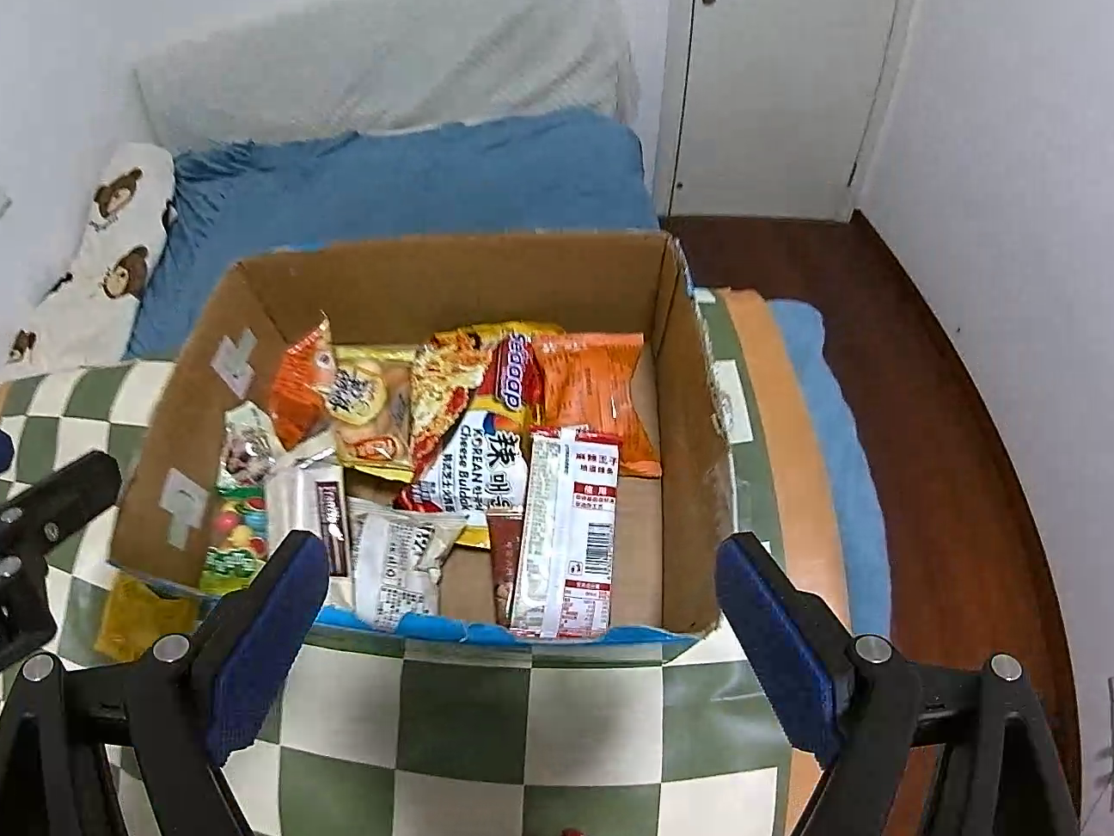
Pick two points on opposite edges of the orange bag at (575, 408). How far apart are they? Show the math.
True span ≈ 5.8 cm
Edges: (543, 413), (631, 401)
Span in the image = √((631 - 543)² + (413 - 401)²) = 89 px
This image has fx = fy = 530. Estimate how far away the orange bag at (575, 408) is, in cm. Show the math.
Distance = focal length · true span / span in the image = 530 · 5.8 / 89 = 34.5 cm
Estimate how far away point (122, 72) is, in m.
1.098
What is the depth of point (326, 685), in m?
0.285
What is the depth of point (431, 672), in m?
0.288
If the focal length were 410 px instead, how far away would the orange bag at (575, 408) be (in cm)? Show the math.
Distance = focal length · true span / span in the image = 410 · 5.8 / 89 = 26.7 cm
